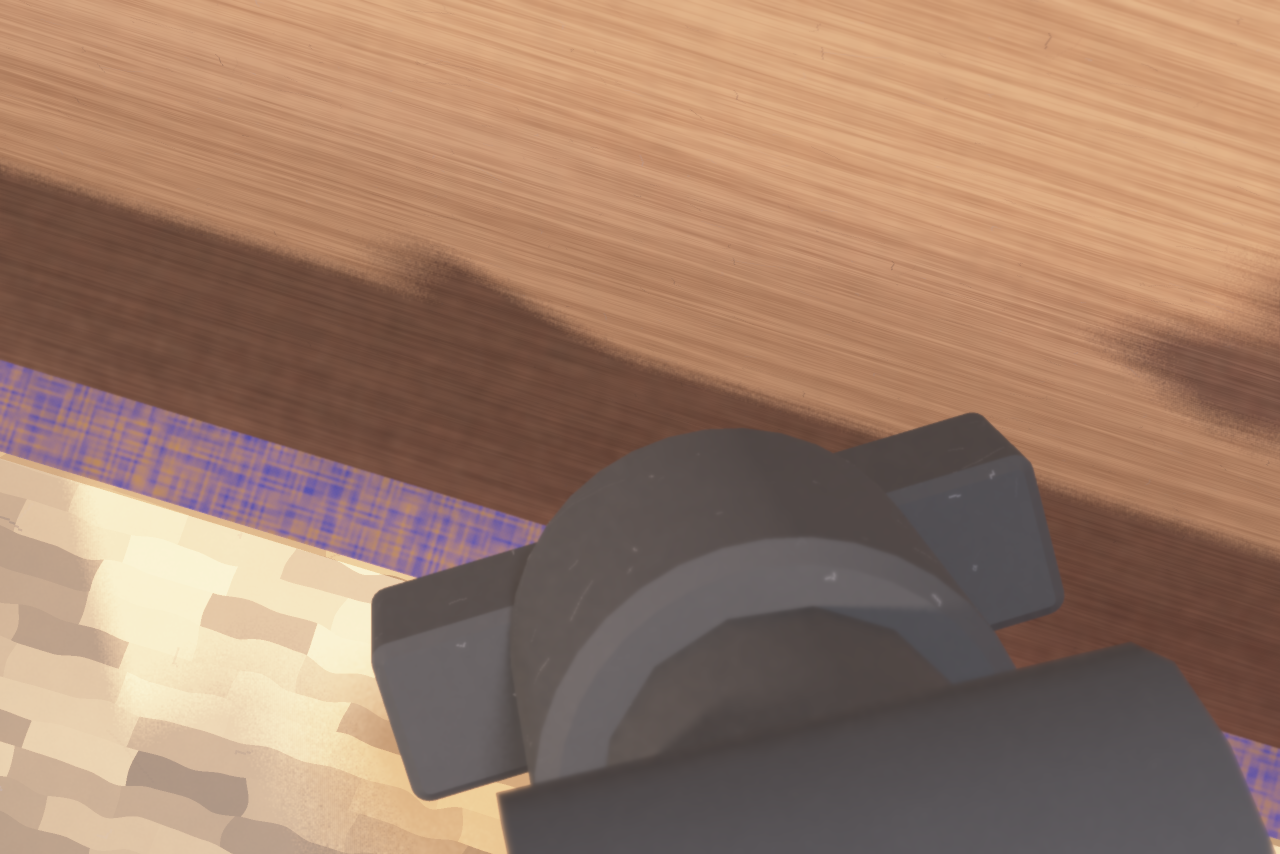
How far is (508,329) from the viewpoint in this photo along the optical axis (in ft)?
3.088

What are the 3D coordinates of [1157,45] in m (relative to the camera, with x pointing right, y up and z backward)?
(0.102, 0.075, -0.502)

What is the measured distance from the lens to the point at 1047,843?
0.258 m

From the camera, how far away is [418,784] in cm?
42.1

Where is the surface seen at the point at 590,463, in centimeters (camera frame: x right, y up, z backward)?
(-2.3, -1.7, -117.6)

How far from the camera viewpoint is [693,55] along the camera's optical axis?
1.928ft

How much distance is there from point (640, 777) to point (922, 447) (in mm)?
172

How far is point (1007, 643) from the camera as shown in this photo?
1.340 meters

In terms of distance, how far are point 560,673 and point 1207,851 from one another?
0.116 m

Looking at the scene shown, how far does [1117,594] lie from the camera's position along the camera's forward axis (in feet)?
3.623

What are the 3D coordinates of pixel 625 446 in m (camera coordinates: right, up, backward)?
(-0.006, -0.008, -1.106)

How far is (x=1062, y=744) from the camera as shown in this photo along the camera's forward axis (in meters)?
0.267

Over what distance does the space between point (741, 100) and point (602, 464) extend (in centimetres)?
56.9

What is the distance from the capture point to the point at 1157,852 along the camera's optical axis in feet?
0.843

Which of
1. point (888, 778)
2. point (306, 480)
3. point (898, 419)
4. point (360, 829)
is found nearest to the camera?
point (888, 778)

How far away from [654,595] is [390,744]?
33.7 centimetres

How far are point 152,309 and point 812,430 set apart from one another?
32.8 centimetres

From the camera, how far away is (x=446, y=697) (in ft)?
1.369

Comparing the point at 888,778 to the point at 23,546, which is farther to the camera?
the point at 23,546

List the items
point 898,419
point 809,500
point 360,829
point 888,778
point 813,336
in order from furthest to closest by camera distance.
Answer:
point 898,419
point 813,336
point 360,829
point 809,500
point 888,778

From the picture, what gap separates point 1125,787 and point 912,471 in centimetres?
16.8

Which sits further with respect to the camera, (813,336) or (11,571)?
(813,336)

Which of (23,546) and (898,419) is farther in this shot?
(898,419)
